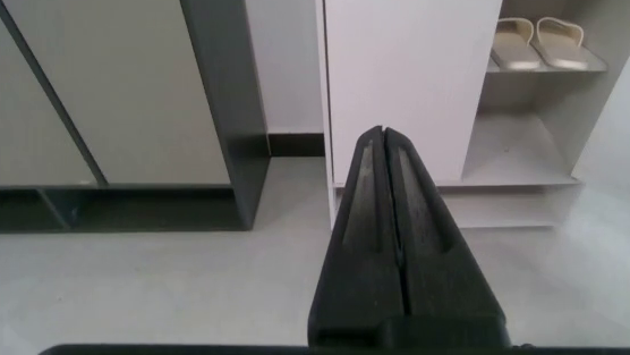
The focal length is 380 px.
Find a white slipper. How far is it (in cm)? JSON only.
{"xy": [560, 33], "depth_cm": 67.7}
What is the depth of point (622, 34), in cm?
57.2
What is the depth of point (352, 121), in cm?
61.4
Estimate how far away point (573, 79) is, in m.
0.713
